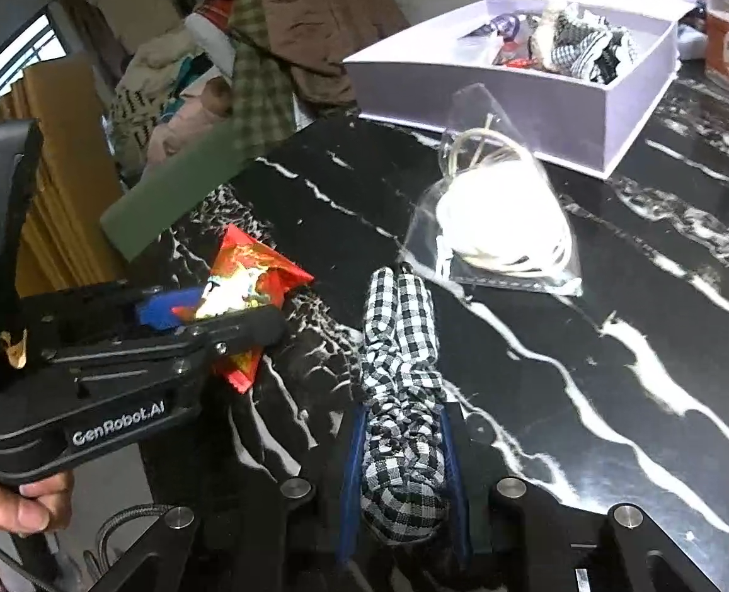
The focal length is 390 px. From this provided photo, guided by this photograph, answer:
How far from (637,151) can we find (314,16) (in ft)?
2.484

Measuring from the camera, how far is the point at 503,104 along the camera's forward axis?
0.670 ft

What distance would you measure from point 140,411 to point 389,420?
77 millimetres

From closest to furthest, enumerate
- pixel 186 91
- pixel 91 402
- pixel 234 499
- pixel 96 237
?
pixel 91 402
pixel 234 499
pixel 96 237
pixel 186 91

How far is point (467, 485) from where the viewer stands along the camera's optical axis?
0.253ft

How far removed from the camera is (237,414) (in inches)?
6.82

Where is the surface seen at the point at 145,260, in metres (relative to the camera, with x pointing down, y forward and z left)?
(-0.033, 0.312, 0.201)

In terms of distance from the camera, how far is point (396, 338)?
4.99 inches

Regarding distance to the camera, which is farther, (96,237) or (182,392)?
(96,237)

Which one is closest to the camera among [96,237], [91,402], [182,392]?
[91,402]

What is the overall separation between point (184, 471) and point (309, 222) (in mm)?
166

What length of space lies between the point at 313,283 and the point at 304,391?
6.4cm

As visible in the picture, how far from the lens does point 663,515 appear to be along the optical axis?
85mm

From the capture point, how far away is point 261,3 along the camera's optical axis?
61.8 centimetres

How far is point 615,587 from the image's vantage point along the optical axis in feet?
0.146

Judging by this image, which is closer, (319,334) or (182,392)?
(182,392)

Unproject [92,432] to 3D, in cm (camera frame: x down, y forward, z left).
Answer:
(3.9, 8.8, 8.1)

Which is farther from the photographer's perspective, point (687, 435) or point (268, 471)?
point (268, 471)

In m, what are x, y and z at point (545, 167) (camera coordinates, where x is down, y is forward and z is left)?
(-0.079, 0.207, -0.107)

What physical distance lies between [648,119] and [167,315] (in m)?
0.335

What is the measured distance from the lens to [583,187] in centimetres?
18.7

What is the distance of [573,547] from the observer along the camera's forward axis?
5.7cm

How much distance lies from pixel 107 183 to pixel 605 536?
4.501 feet
